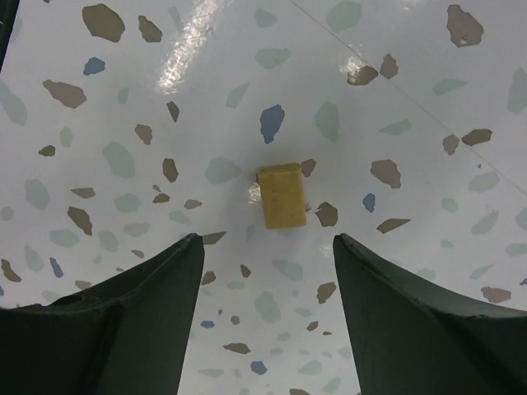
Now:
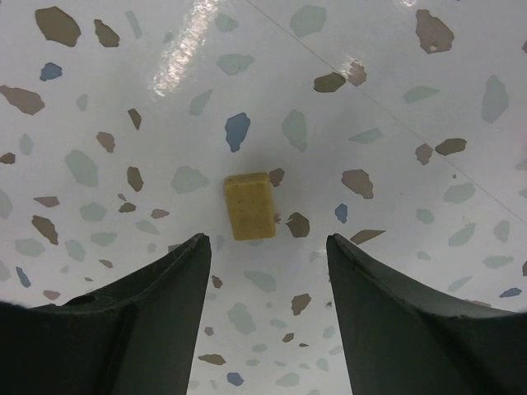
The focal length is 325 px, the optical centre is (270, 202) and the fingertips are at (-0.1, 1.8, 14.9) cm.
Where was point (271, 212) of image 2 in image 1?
[302, 202]
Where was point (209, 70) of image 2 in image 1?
[247, 64]
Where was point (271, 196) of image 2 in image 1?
[302, 186]
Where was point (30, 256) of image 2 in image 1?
[64, 246]
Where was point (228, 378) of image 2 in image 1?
[252, 367]
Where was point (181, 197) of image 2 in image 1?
[214, 188]
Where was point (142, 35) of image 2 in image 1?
[184, 31]
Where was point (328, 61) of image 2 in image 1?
[362, 55]
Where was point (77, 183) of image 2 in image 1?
[114, 175]
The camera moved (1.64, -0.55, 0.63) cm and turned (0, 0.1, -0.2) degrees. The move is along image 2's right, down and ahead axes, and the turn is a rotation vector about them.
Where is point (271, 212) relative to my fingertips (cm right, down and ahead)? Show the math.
In image 1: (302, 202)
Lens distortion: small
Corrected for the turn = (302, 202) rotated by (0, -0.1, 0.2) degrees = (301, 202)
Shift in x = 301 - 271 = 30 px
Pixels from centre = 301 - 270 = 31 px
Depth = (focal length × move right - pixels from centre × move ahead) / shift = (325 × 1.64 - 31 × 0.63) / 30 = (533 - 19.53) / 30 = 513.47 / 30 = 17.1 cm
Right of the camera = (x - centre x) × depth / focal length = (271 - 270) × 17.1 / 325 = 0.1 cm
Down from the camera = (y - centre y) × depth / focal length = (212 - 202) × 17.1 / 325 = 0.5 cm
Offset = (right, down, depth) - fingertips = (0.1, 0.5, 17.1) - (-0.1, 1.8, 14.9) = (0.2, -1.3, 2.2) cm
Between the fingers? no
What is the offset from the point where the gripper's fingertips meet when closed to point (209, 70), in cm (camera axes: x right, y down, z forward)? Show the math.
In image 1: (247, 64)
Lens distortion: small
Corrected for the turn = (247, 64) rotated by (0, -0.1, 0.2) degrees = (247, 64)
Shift in x = 247 - 209 = 38 px
Pixels from centre = 247 - 270 = -23 px
Depth = (focal length × move right - pixels from centre × move ahead) / shift = (325 × 1.64 - (-23) × 0.63) / 38 = (533 - (-14.49)) / 38 = 547.49 / 38 = 14.4 cm
Right of the camera = (x - centre x) × depth / focal length = (209 - 270) × 14.4 / 325 = -2.7 cm
Down from the camera = (y - centre y) × depth / focal length = (70 - 202) × 14.4 / 325 = -5.8 cm
Offset = (right, down, depth) - fingertips = (-2.7, -5.8, 14.4) - (-0.1, 1.8, 14.9) = (-2.6, -7.6, -0.5) cm
Between the fingers? no
